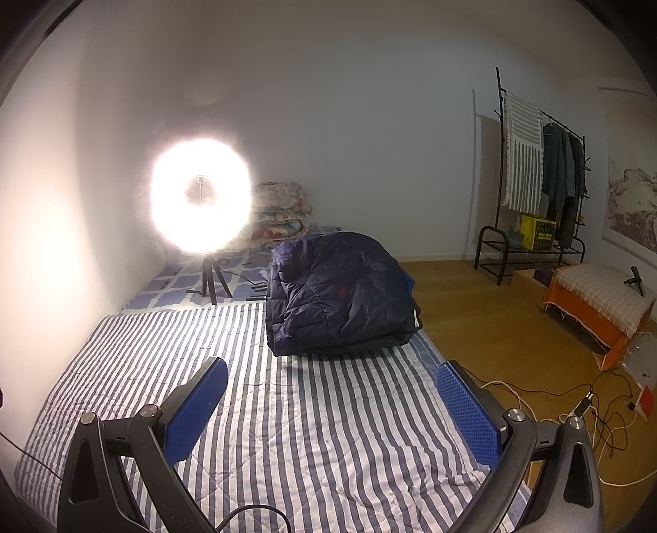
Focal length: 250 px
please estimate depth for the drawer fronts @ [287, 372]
I can't spot any drawer fronts.
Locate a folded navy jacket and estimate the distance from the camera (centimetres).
[341, 295], 48.0 centimetres
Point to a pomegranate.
I can't spot any pomegranate.
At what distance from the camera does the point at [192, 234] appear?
61.7 centimetres
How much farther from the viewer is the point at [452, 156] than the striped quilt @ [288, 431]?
123.5 centimetres
